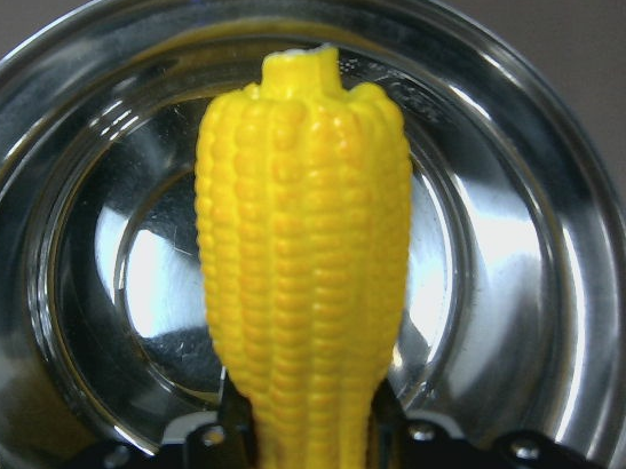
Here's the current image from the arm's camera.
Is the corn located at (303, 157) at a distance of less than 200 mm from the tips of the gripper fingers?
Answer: Yes.
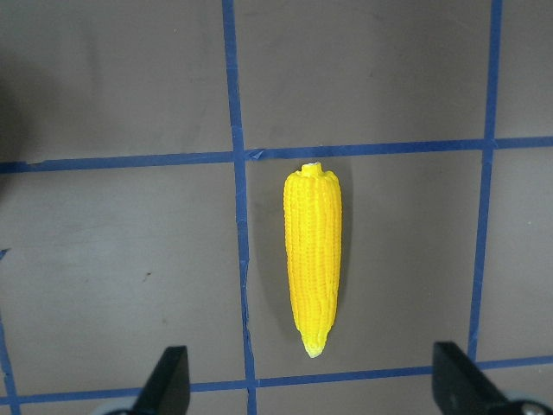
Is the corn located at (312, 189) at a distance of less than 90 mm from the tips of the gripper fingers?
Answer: No.
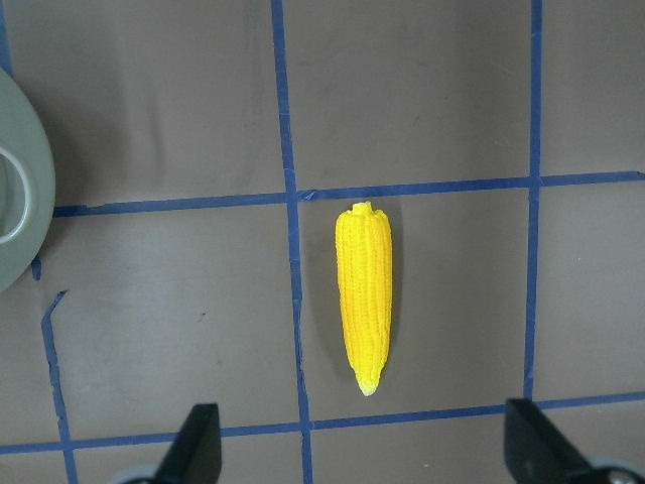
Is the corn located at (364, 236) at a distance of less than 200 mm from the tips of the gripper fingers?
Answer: No.
